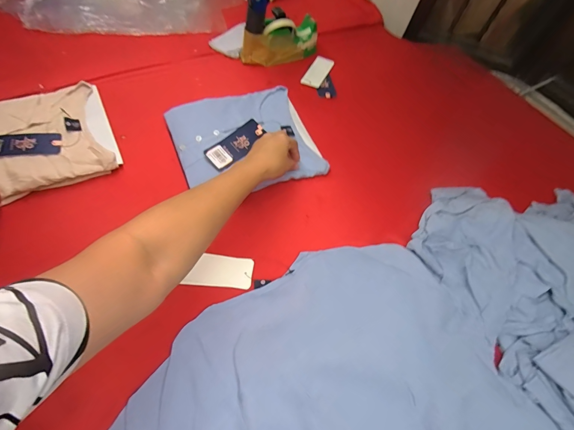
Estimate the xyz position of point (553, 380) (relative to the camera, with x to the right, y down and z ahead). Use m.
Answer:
(0.337, 0.210, 0.388)

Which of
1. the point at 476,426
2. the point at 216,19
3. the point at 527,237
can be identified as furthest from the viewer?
the point at 216,19

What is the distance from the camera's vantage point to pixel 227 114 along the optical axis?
568 mm

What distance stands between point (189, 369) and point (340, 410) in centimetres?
19.6

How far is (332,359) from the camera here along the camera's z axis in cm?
41.2

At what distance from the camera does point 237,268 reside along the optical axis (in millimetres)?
461

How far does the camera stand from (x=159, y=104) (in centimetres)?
64.1

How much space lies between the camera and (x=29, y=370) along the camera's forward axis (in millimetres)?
173

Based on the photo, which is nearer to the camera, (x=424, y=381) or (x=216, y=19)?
(x=424, y=381)

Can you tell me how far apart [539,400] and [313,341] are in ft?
0.966

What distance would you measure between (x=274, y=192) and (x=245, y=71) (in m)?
0.376

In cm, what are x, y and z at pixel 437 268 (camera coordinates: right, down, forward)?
(23.8, 8.5, 48.5)

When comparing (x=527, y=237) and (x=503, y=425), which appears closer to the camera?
(x=503, y=425)

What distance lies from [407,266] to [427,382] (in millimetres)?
158

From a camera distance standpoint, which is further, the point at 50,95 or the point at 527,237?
the point at 50,95

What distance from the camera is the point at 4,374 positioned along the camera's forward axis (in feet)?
0.532

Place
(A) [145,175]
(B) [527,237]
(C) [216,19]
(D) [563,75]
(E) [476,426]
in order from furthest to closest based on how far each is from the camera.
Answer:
(D) [563,75] → (C) [216,19] → (A) [145,175] → (B) [527,237] → (E) [476,426]

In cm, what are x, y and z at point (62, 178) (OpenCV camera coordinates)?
(-36.3, -6.0, 49.6)

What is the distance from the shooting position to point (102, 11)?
78.9 cm

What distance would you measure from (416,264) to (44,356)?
45.5 cm

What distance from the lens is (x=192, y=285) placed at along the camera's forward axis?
427 millimetres

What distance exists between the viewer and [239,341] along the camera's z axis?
1.341 feet

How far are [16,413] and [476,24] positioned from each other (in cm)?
175.7
